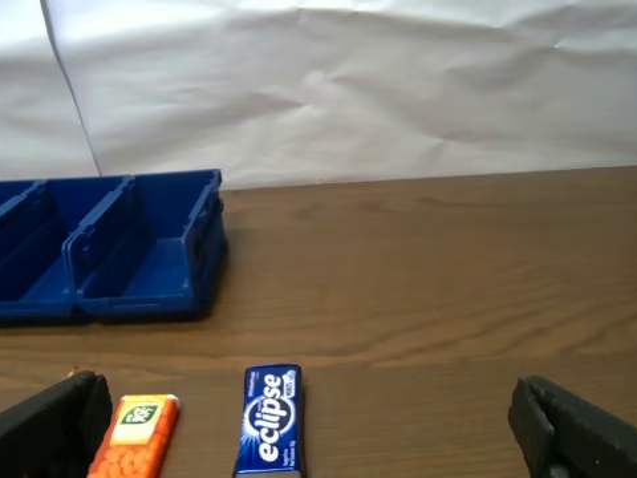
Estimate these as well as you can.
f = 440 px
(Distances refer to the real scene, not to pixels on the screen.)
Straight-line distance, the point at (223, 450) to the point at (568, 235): 16 in.
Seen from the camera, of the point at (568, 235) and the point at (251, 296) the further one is the point at (568, 235).
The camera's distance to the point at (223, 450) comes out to 11 in.
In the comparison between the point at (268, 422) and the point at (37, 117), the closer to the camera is the point at (268, 422).
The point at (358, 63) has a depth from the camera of 21 in.
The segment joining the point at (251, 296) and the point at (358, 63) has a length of 13 in.
